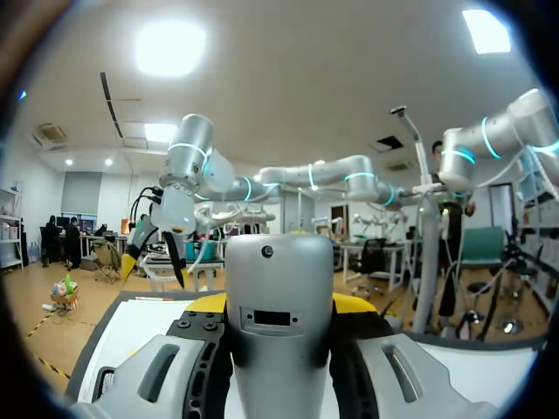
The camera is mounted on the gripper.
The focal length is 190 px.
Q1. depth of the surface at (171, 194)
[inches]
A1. 11.6 in

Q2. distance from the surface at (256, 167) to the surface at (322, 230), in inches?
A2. 89.0 in

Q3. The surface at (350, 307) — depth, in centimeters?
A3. 8.0 cm

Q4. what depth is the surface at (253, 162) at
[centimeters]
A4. 415.9 cm

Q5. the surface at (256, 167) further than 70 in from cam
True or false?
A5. True

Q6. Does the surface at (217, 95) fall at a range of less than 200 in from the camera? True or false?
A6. True

